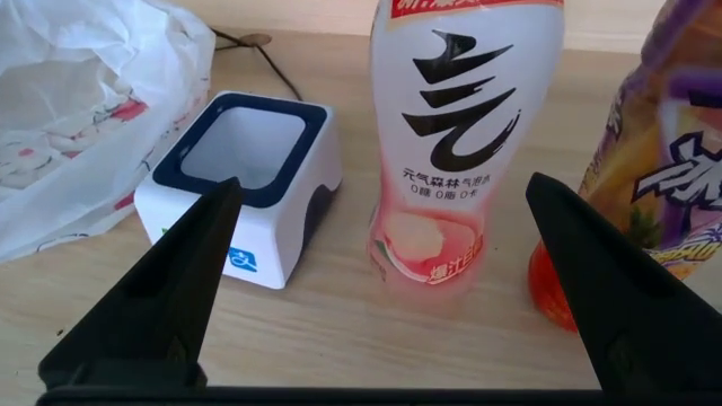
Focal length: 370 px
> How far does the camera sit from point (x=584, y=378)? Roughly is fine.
Close to 8 in.
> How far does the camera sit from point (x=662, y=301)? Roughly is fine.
Close to 3 in.
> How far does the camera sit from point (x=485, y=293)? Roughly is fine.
Close to 9 in.
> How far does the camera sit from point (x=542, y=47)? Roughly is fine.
Close to 4 in.
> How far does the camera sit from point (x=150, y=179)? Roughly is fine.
Close to 9 in.
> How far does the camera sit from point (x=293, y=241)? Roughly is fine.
Close to 9 in.
